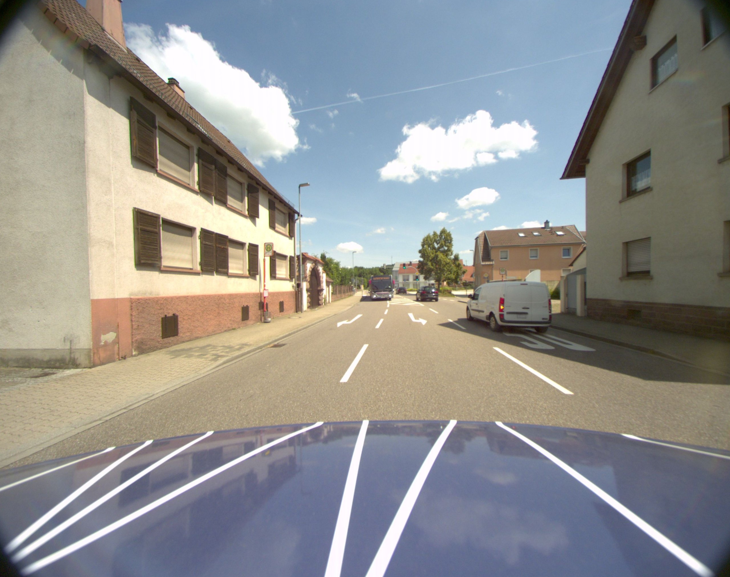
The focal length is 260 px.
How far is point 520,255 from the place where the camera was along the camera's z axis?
112 ft

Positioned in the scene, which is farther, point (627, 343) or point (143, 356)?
point (627, 343)

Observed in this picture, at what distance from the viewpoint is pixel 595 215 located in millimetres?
11141

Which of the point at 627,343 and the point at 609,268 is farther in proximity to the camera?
the point at 609,268

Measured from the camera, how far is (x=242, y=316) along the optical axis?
10.6 meters

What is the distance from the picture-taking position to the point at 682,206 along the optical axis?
295 inches

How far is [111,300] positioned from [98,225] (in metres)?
1.63

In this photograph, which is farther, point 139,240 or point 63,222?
point 139,240

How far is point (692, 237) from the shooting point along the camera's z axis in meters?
7.26

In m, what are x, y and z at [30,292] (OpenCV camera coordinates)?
(-6.96, 0.09, 5.44)

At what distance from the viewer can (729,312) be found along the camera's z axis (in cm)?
644

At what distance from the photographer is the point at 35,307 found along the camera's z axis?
17.8 feet

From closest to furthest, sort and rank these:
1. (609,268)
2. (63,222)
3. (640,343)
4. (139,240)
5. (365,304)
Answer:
(63,222) → (139,240) → (640,343) → (609,268) → (365,304)

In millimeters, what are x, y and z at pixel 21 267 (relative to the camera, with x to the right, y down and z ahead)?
(-7135, -432, 5439)

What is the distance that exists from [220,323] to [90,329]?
403 centimetres

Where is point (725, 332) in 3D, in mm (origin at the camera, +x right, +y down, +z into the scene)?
(9154, 1112, 6507)

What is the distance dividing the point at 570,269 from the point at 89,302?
42.3 metres

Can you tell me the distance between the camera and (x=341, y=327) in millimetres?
11838

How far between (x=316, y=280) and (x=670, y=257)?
20399mm

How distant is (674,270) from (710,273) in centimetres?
99

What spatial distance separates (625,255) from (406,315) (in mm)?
9473

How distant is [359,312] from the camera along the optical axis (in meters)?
18.1

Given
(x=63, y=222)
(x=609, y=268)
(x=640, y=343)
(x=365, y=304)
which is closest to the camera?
(x=63, y=222)
